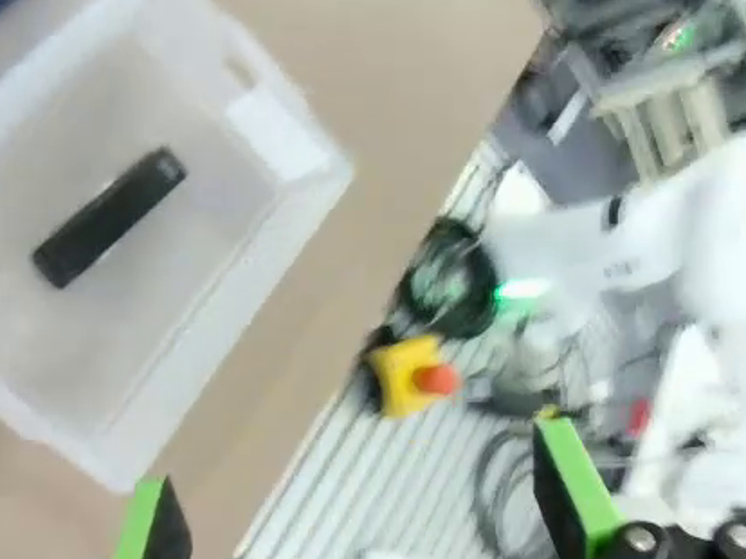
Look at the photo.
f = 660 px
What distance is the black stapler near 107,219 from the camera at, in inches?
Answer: 16.1
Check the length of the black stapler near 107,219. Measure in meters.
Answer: 0.123
